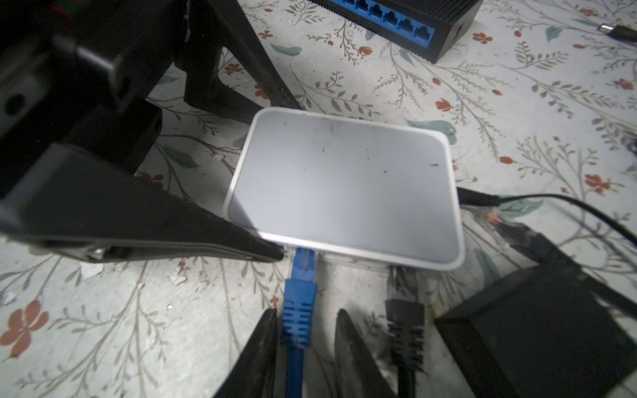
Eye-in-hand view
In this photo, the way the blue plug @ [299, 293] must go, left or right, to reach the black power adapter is right.
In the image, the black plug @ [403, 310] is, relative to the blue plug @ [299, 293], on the right.
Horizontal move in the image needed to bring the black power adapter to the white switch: left.
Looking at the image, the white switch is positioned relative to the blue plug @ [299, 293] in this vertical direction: up.
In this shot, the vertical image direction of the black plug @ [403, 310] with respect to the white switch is down.
